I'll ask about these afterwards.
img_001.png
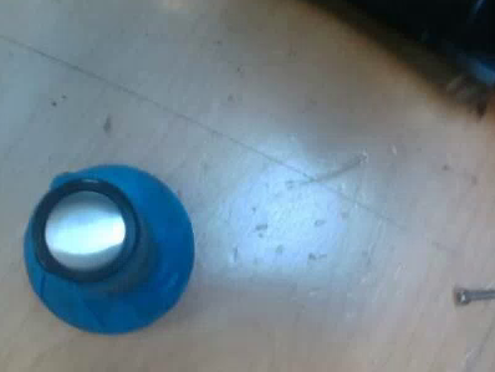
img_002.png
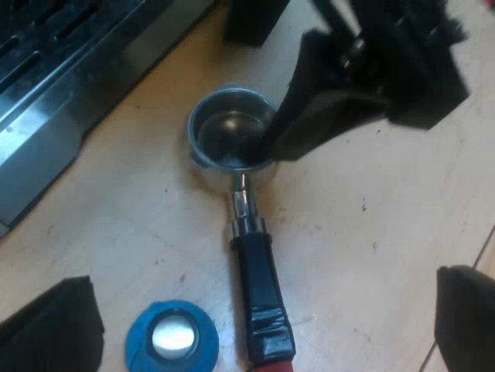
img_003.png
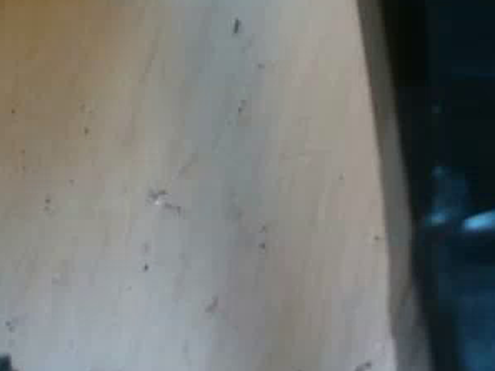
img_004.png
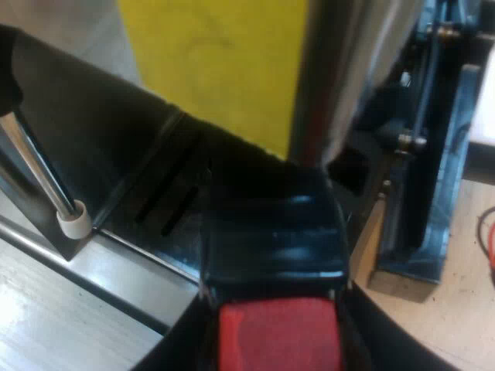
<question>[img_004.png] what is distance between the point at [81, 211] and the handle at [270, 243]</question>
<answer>5.8 inches</answer>
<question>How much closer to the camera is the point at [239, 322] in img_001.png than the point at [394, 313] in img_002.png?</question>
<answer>2.3 inches</answer>
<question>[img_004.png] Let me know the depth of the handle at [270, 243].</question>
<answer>3.4 inches</answer>
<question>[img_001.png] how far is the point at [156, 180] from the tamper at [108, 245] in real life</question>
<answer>2.4 inches</answer>
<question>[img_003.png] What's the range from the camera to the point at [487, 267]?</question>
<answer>3.0 inches</answer>
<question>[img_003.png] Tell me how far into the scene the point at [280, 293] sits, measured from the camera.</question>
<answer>9.3 inches</answer>
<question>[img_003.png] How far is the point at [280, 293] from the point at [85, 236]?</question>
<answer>1.9 inches</answer>
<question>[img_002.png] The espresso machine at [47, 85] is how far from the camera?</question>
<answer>9.8 inches</answer>
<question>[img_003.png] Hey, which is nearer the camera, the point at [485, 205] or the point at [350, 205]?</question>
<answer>the point at [485, 205]</answer>
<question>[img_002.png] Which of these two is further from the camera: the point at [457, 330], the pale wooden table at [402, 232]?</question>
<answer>the pale wooden table at [402, 232]</answer>
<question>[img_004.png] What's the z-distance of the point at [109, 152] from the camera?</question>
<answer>8.9 inches</answer>
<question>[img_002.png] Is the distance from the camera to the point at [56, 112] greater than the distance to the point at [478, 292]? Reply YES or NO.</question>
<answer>YES</answer>
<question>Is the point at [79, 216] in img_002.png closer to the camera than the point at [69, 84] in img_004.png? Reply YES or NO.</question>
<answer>NO</answer>
